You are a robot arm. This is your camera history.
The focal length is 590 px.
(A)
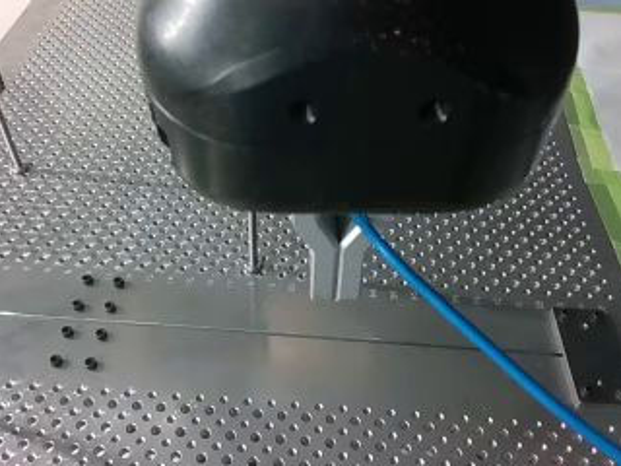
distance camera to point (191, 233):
24.3 in
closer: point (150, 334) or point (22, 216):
point (150, 334)
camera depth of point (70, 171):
26.5 in
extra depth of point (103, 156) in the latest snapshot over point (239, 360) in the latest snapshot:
7.1 in
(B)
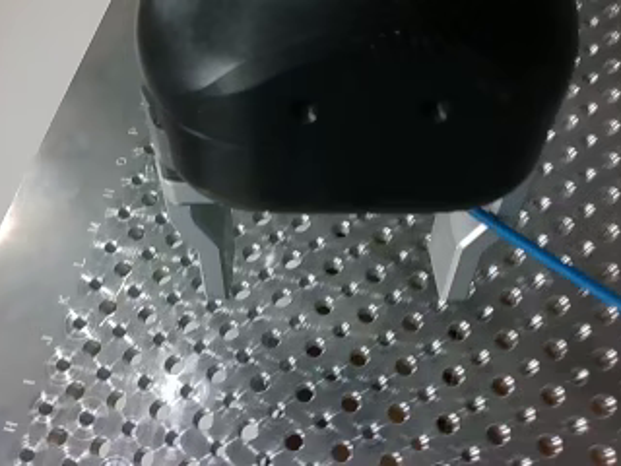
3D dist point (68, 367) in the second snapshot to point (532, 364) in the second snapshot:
8.0 in
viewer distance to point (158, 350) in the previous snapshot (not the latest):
20.4 in
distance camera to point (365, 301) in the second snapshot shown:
10.6 in
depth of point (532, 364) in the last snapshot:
10.0 in
